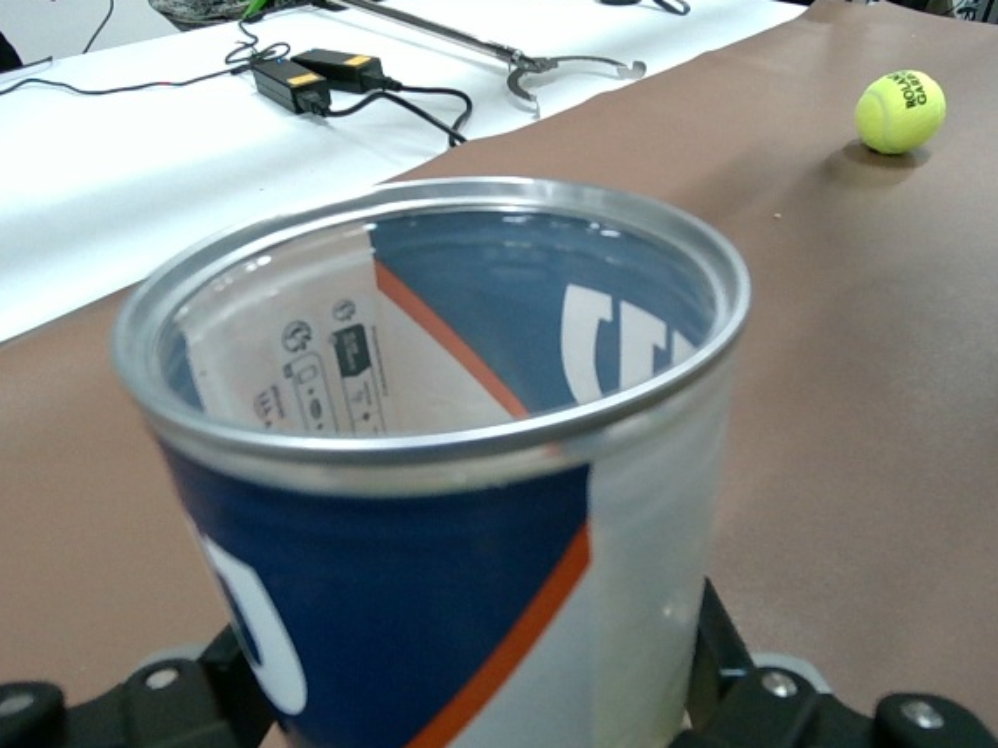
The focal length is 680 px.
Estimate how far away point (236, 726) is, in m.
0.12
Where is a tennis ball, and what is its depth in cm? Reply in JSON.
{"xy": [900, 110], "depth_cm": 56.1}
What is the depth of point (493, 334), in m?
0.16
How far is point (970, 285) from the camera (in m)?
0.44
